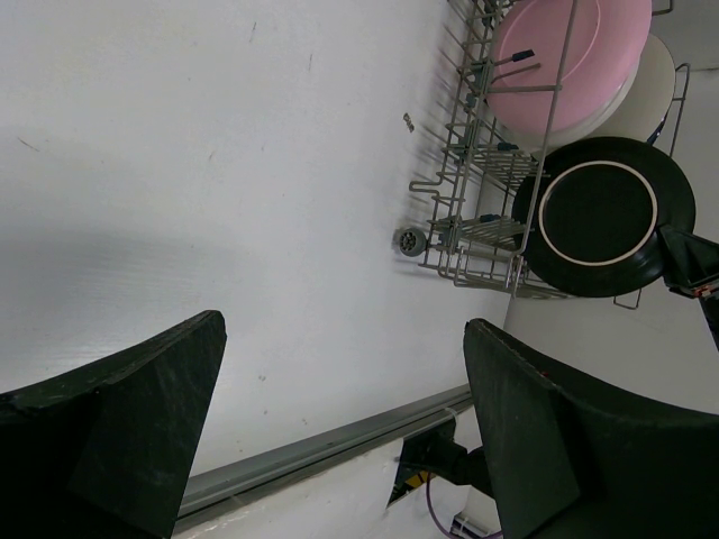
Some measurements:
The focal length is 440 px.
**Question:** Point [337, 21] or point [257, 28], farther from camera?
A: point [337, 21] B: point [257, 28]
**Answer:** A

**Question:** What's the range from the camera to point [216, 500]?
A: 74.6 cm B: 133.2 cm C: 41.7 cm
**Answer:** C

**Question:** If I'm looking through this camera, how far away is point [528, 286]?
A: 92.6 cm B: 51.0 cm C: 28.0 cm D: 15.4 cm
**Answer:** A

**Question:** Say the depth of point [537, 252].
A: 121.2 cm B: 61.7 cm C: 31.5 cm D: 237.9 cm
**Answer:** B

